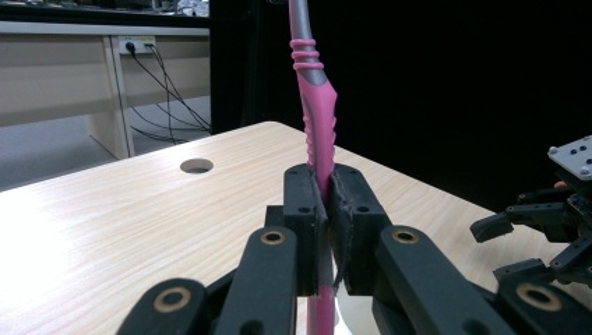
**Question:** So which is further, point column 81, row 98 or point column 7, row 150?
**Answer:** Point column 7, row 150

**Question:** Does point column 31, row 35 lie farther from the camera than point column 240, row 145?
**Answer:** Yes

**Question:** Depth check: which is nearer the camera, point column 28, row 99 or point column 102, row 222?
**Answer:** Point column 102, row 222

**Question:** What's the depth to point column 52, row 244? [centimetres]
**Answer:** Approx. 30.1 centimeters

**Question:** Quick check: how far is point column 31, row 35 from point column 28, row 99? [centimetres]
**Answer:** Approx. 24.5 centimeters

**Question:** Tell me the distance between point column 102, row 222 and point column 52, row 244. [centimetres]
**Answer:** Approx. 4.8 centimeters

